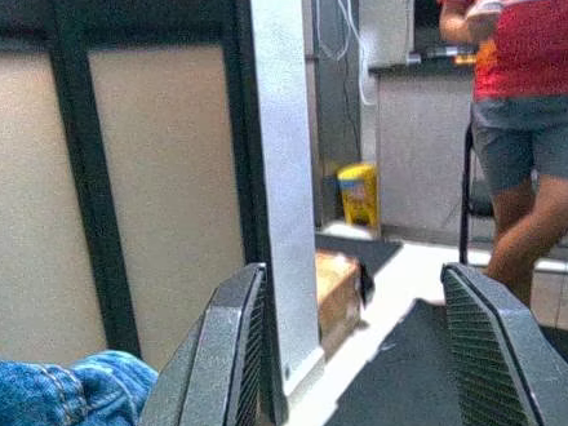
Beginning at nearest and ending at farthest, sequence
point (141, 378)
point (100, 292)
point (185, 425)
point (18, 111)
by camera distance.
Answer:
point (185, 425) → point (141, 378) → point (18, 111) → point (100, 292)

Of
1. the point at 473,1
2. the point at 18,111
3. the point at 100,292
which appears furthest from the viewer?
the point at 473,1

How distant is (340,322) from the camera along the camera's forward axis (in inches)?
60.61

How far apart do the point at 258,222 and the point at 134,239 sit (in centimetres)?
27.1

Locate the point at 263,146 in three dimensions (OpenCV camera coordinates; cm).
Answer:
(-4.1, -14.0, 110.7)

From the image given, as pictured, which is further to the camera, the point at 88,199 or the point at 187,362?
the point at 88,199

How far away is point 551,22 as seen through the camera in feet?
3.958

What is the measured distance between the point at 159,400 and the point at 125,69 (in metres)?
0.895

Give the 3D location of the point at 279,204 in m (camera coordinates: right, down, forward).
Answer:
(-0.009, -0.019, 1.178)

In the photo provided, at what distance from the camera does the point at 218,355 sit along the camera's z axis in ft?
0.262

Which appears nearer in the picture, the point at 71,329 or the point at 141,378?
the point at 141,378

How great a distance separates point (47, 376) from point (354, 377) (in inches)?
51.47

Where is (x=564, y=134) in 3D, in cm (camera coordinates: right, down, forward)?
(69.9, -19.4, 126.8)

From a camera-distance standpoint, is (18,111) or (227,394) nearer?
(227,394)

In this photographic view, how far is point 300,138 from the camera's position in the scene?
1221 millimetres

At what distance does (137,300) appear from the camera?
98.3cm

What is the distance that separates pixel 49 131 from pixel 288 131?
52.0cm

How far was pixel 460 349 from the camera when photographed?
100 mm

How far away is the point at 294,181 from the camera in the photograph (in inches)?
48.08

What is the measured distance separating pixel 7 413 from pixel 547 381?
18.4cm

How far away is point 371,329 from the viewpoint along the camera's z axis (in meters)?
1.635

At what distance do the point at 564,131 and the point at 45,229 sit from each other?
118.2 cm

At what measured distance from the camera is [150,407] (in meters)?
0.076
